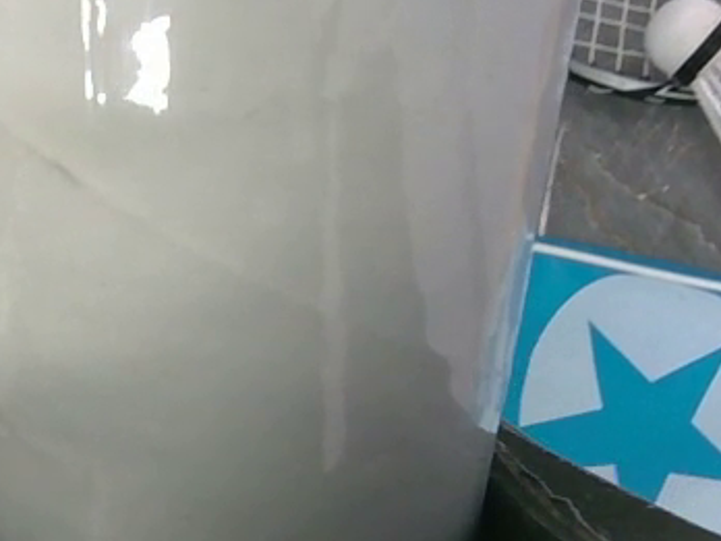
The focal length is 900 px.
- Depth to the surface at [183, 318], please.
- Depth: 6.7 centimetres.
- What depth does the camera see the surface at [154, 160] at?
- 6.2 centimetres.
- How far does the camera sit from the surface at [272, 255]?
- Approximately 6.6 centimetres.
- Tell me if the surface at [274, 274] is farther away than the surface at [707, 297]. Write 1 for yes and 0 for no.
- 0
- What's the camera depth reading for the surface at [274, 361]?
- Its depth is about 7.0 centimetres.
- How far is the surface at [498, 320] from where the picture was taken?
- The surface at [498, 320] sits about 8.4 centimetres away.
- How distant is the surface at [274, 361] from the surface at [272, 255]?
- That's roughly 0.9 centimetres.
